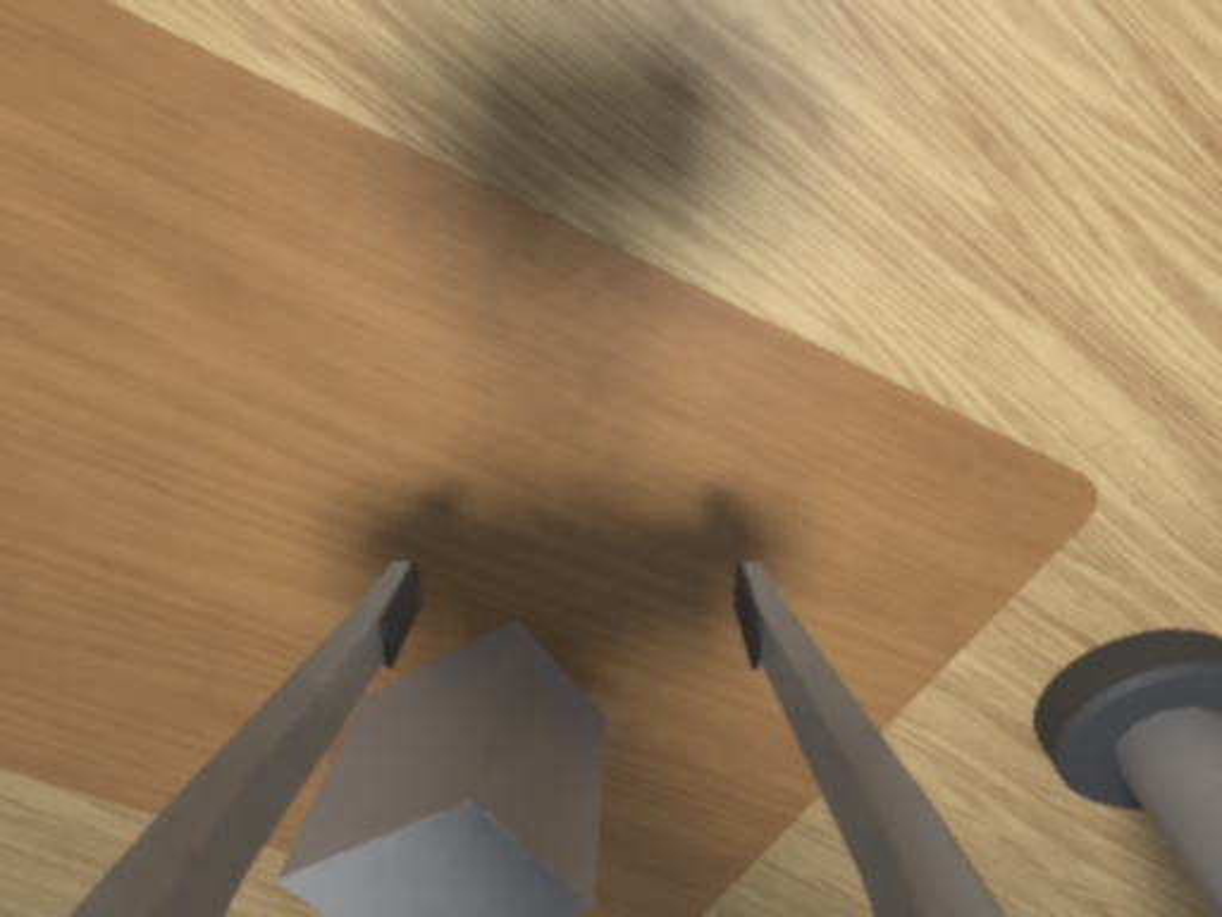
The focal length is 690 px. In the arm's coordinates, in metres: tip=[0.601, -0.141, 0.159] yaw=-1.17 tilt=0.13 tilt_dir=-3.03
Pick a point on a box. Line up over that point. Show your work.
Box: pixel (461, 794)
Where the gripper would land: (597, 439)
Error right in the picture ~ -0.040 m
Error up in the picture ~ -0.090 m
Picture right, in the arm's axes = (cos(yaw), sin(yaw)) = (cos(-1.17), sin(-1.17)) = (0.390, -0.921)
Picture up, in the arm's axes = (-sin(yaw), cos(yaw)) = (0.921, 0.390)
Move = error right * picture right + error up * picture up = -0.040 * (0.390, -0.921) + (-0.090) * (0.921, 0.390) = (-0.098, 0.002) m
Target = tip + move = (0.601, -0.141) + (-0.098, 0.002) = (0.503, -0.139) m
Distance to move = sqrt((-0.098)**2 + 0.002**2) = 0.098 m
Lined up before the move (within 0.02 m)? 0.098 >= 0.02, so no
